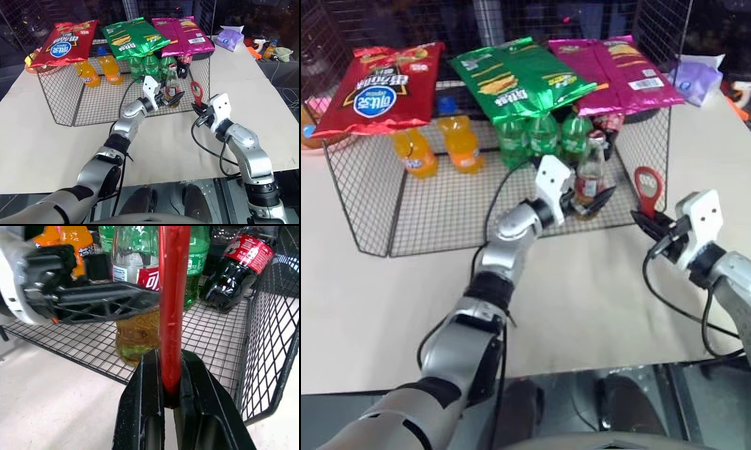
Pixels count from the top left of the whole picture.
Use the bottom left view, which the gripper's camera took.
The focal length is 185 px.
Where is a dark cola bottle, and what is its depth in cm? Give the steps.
Location: (236, 265)
Edges: (224, 253), (257, 276)
Span in pixels = √((257 - 224)² + (276 - 253)²) = 40 px
Actual span ≈ 5.6 cm
Depth = focal length × actual span / span in pixels = 185 × 5.6 / 40 = 25.9 cm
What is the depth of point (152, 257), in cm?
14.2
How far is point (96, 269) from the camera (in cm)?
18.3
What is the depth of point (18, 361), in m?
0.213
